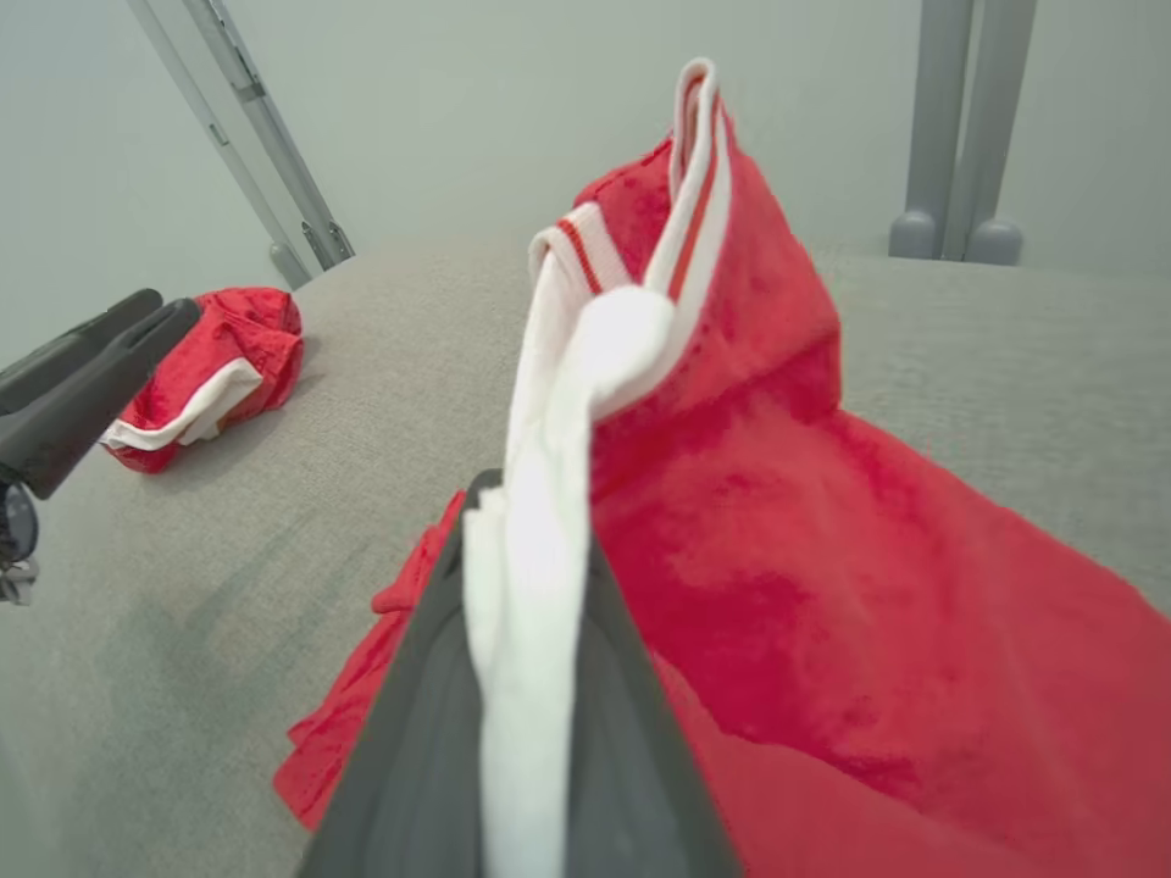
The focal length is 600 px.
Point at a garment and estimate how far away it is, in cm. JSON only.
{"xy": [223, 379], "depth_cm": 37.8}
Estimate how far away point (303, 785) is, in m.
0.213
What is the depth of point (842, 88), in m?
0.545
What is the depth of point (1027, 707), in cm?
15.0
